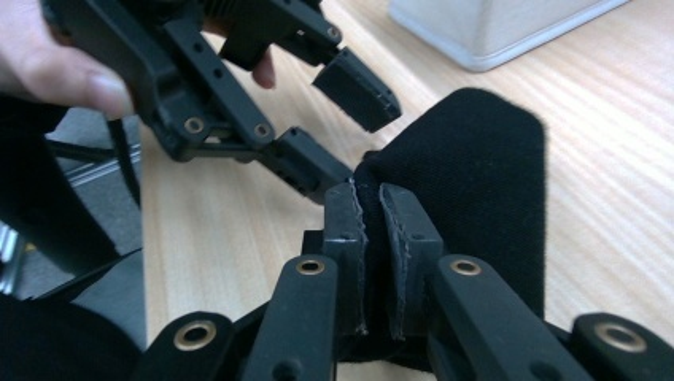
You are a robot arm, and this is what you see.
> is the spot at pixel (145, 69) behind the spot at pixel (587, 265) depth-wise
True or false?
false
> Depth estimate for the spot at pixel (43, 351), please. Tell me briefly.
It's about 17.8 centimetres away.
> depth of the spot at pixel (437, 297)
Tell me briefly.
The depth is 6.5 centimetres.
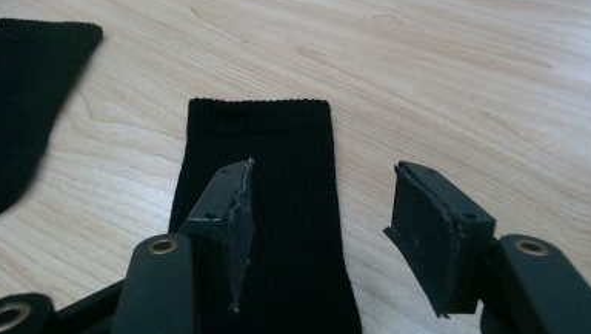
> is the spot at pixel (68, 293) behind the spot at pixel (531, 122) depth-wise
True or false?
false
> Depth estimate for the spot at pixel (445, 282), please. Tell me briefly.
It's about 7.5 centimetres away.
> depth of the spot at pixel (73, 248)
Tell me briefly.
The depth is 14.3 centimetres.
